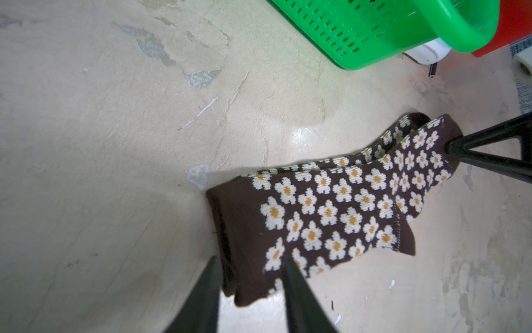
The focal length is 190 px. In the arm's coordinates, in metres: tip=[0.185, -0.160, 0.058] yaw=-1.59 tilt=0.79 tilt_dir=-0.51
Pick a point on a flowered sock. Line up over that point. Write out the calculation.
Flowered sock: pixel (318, 216)
Spot straight below the gripper: (238, 253)
Error right in the picture ≈ 0.074 m
Error up in the picture ≈ 0.019 m
Picture right, in the arm's axes = (cos(yaw), sin(yaw)) = (cos(-1.59), sin(-1.59)) = (-0.019, -1.000)
Picture up, in the arm's axes = (-sin(yaw), cos(yaw)) = (1.000, -0.019)
Move = error right × picture right + error up × picture up = 0.074 × (-0.019, -1.000) + 0.019 × (1.000, -0.019) = (0.018, -0.074) m
Goal = tip + move = (0.185, -0.160) + (0.018, -0.074) = (0.203, -0.234) m
Distance to move = √(0.018² + (-0.074)²) = 0.076 m
Lined up before moving (within 0.02 m)? 0.076 ≥ 0.02, so no
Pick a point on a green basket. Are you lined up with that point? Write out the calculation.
Green basket: pixel (361, 31)
Spot straight below the gripper: (238, 253)
Error right in the picture ≈ 0.093 m
Error up in the picture ≈ 0.163 m
Picture right, in the arm's axes = (cos(yaw), sin(yaw)) = (cos(-1.59), sin(-1.59)) = (-0.019, -1.000)
Picture up, in the arm's axes = (-sin(yaw), cos(yaw)) = (1.000, -0.019)
Move = error right × picture right + error up × picture up = 0.093 × (-0.019, -1.000) + 0.163 × (1.000, -0.019) = (0.161, -0.096) m
Goal = tip + move = (0.185, -0.160) + (0.161, -0.096) = (0.346, -0.256) m
Distance to move = √(0.161² + (-0.096)²) = 0.187 m
Lined up (within 0.02 m)? 0.187 ≥ 0.02, so no
